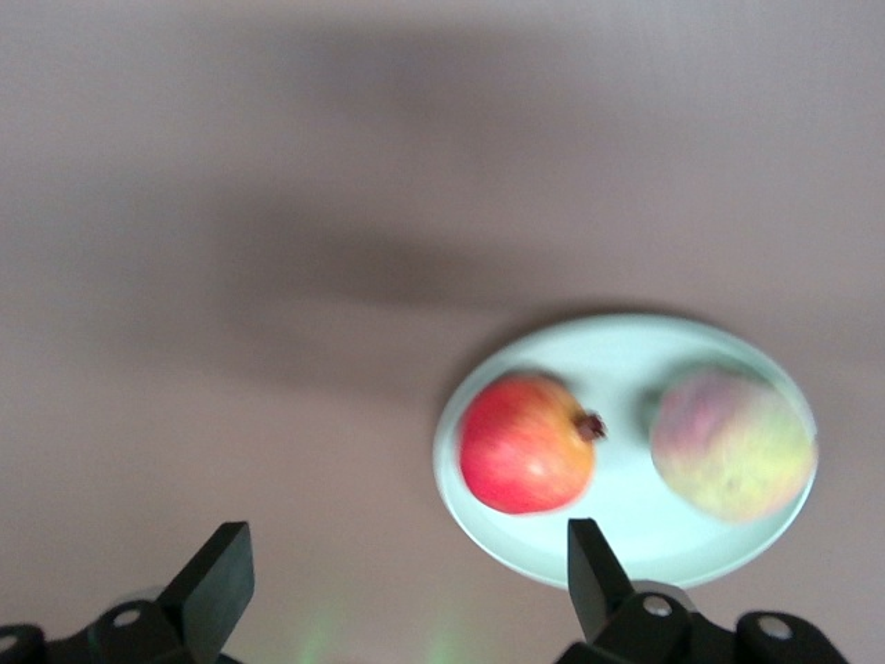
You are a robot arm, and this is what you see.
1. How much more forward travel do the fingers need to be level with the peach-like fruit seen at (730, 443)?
9.9 cm from the fingertips.
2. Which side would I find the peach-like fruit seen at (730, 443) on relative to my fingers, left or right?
Confirmed: right.
